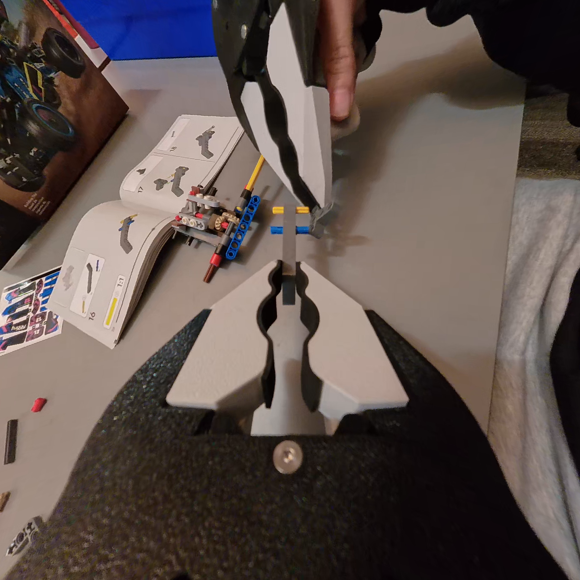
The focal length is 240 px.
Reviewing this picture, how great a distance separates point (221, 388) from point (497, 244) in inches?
7.51

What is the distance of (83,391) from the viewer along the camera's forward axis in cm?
19.3

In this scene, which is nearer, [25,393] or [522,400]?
[522,400]

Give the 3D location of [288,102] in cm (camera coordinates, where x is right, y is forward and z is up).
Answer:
(-0.1, 14.0, 10.8)

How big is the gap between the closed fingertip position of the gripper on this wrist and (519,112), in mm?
225

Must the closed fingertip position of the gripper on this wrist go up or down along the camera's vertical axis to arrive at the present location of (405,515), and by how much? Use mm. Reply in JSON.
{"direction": "down", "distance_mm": 54}

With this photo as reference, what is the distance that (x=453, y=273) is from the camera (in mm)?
161

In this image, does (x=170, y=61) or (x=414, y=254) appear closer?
(x=414, y=254)

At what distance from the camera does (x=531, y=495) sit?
15.5cm

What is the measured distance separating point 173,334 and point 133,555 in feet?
0.556

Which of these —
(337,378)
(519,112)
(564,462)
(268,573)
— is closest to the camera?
(268,573)

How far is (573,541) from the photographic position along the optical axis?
0.140m

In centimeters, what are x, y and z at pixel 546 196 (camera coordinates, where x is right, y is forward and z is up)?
(24.3, 23.1, 8.9)

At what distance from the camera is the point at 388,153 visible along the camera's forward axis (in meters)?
0.208

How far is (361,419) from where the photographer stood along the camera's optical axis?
0.060 meters

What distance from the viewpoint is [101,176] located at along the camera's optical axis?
29.5cm

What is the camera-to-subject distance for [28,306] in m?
0.243

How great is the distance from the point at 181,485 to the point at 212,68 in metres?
0.444

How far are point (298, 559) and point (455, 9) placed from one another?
0.897 feet

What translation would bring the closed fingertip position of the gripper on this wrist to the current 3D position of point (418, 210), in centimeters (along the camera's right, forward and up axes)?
(9.6, 3.0, 4.5)

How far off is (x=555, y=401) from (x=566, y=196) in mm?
181

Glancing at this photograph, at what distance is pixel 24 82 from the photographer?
0.242 m

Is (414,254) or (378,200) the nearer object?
(414,254)

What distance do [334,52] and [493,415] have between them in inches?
9.92

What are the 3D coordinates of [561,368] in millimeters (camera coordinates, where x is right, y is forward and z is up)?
(170, 152, -49)

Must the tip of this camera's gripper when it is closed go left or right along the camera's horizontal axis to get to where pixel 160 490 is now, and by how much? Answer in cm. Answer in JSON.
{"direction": "left", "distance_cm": 2.4}

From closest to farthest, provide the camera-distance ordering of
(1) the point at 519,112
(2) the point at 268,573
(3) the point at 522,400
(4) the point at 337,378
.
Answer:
(2) the point at 268,573
(4) the point at 337,378
(3) the point at 522,400
(1) the point at 519,112
